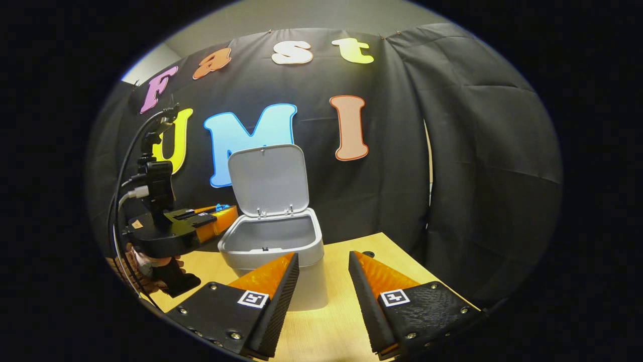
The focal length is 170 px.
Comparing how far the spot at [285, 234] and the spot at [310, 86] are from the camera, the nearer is the spot at [285, 234].
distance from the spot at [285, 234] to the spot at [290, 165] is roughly 22.6 cm
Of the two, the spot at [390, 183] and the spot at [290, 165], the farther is the spot at [390, 183].
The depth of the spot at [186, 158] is 44.7 cm.
